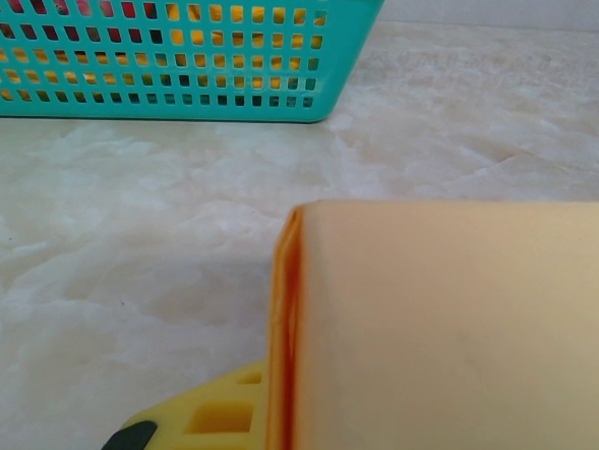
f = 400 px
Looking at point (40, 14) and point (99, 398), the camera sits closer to point (99, 398).
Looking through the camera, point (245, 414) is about 7.0 cm away.
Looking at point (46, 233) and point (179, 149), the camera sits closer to point (46, 233).
